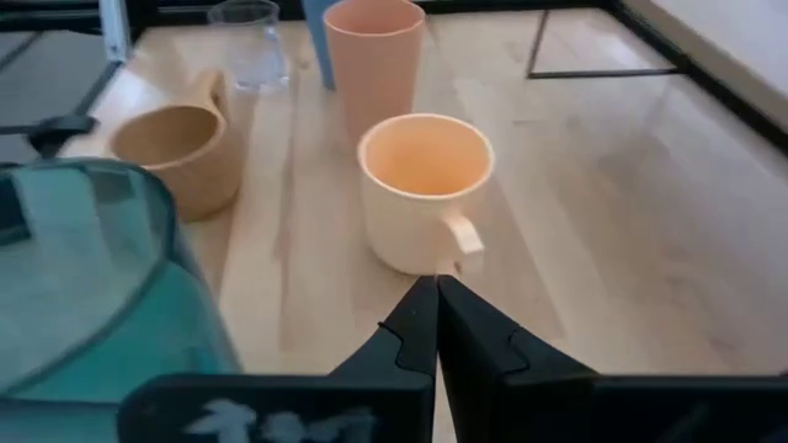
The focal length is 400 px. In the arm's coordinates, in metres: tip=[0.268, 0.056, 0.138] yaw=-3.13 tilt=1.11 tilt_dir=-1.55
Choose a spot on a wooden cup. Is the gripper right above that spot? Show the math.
Wooden cup: at (176, 139)
Spot straight below the gripper: (421, 442)
Gap right in the image ~ -0.206 m
Gap up in the image ~ 0.227 m
Image right, in the arm's axes = (cos(yaw), sin(yaw)) = (cos(-3.13), sin(-3.13)) = (-1.000, -0.012)
Image up, in the arm's axes = (-sin(yaw), cos(yaw)) = (0.012, -1.000)
Move = gap right * image right + gap up * image up = -0.206 * (-1.000, -0.012) + 0.227 * (0.012, -1.000) = (0.209, -0.225) m
New position = tip + move = (0.268, 0.056) + (0.209, -0.225) = (0.477, -0.169) m
Length of the move = sqrt(0.209**2 + (-0.225)**2) = 0.307 m
Lined up (within 0.02 m)? 0.307 >= 0.02, so no
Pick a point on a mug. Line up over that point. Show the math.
Mug: at (425, 153)
Spot straight below the gripper: (421, 442)
Gap right in the image ~ 0.008 m
Gap up in the image ~ 0.176 m
Image right, in the arm's axes = (cos(yaw), sin(yaw)) = (cos(-3.13), sin(-3.13)) = (-1.000, -0.012)
Image up, in the arm's axes = (-sin(yaw), cos(yaw)) = (0.012, -1.000)
Move = gap right * image right + gap up * image up = 0.008 * (-1.000, -0.012) + 0.176 * (0.012, -1.000) = (-0.006, -0.176) m
New position = tip + move = (0.268, 0.056) + (-0.006, -0.176) = (0.262, -0.120) m
Length of the move = sqrt((-0.006)**2 + (-0.176)**2) = 0.176 m
Lined up already (within 0.02 m)? 0.176 >= 0.02, so no
